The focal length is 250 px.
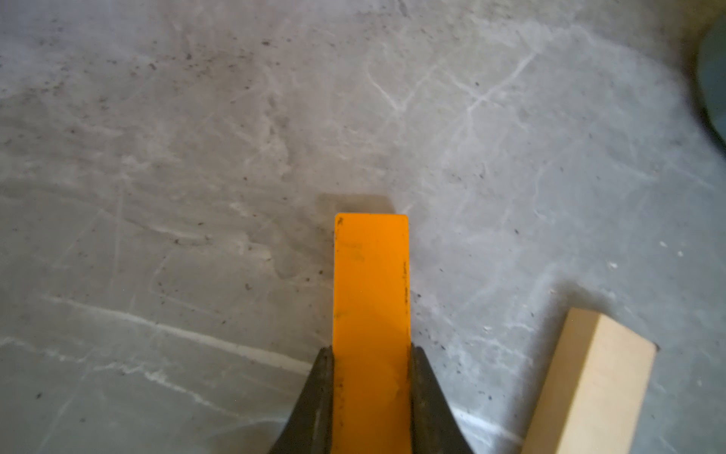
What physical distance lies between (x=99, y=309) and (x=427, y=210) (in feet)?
0.432

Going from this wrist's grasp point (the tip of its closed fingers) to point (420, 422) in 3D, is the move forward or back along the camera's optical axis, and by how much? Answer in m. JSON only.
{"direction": "back", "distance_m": 0.028}

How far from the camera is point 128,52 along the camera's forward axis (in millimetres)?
109

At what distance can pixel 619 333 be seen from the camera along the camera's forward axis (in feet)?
0.303

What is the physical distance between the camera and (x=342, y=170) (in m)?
0.109

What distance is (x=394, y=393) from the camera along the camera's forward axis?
8.3cm

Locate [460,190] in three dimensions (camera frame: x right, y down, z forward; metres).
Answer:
(0.041, -0.012, 0.109)

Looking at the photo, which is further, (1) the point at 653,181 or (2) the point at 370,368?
(1) the point at 653,181

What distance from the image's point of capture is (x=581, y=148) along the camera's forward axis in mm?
116

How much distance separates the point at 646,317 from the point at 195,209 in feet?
0.619

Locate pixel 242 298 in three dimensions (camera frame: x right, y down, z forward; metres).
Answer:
(-0.048, 0.029, 0.099)

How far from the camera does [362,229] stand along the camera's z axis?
90 millimetres

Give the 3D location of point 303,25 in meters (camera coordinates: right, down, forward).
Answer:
(-0.028, -0.084, 0.116)

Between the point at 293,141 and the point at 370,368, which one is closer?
the point at 370,368

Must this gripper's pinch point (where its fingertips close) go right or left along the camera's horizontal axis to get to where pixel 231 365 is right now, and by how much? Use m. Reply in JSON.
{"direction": "left", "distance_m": 0.051}

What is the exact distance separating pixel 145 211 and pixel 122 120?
0.126ft

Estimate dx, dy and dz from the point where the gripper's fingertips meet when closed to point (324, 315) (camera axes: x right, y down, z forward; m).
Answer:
(-0.016, -0.015, 0.005)

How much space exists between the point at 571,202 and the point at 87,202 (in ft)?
0.654

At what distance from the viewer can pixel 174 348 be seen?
0.095 meters

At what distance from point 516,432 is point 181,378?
12.8 cm

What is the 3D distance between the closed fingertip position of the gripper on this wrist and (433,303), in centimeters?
3.4

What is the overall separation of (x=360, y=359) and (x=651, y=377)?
119mm

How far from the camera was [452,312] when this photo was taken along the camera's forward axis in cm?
10.1

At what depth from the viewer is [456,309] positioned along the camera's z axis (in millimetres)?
101
